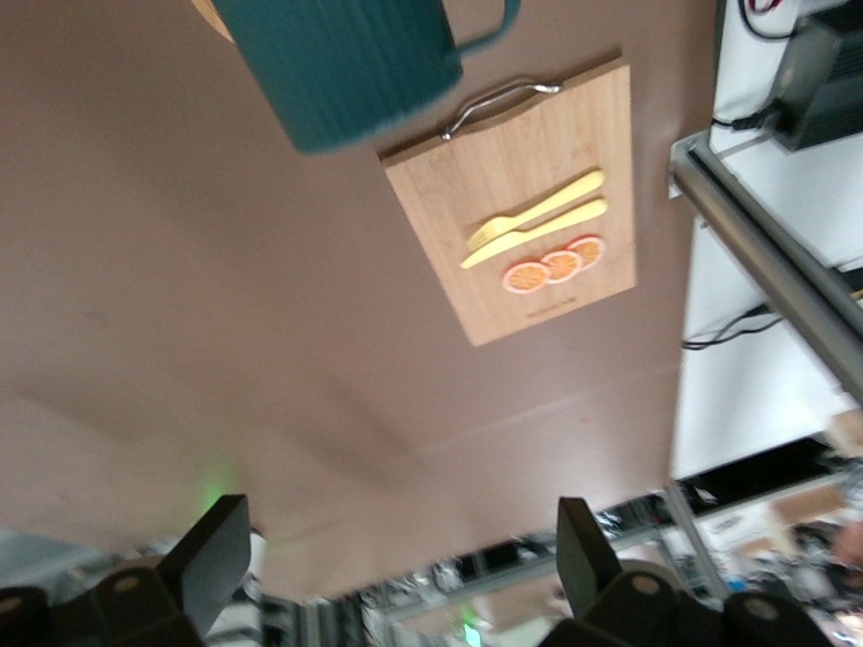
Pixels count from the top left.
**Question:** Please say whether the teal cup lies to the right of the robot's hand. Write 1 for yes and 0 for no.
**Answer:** 0

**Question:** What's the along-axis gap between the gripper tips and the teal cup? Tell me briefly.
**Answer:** Approximately 1.8 cm.

